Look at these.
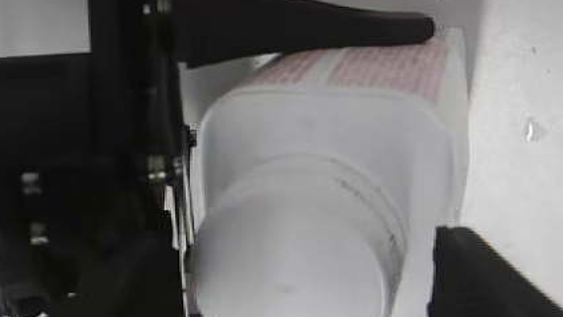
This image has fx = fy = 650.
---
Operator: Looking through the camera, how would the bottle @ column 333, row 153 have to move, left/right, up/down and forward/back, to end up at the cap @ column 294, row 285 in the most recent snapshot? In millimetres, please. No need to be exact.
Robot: left: 7 millimetres, down: 22 millimetres, back: 9 millimetres
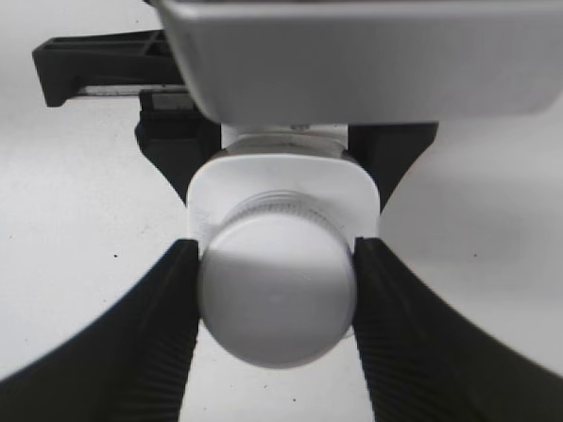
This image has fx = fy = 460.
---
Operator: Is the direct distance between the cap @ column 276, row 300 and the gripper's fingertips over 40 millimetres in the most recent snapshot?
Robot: no
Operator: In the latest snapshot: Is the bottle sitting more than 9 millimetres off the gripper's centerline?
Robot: yes
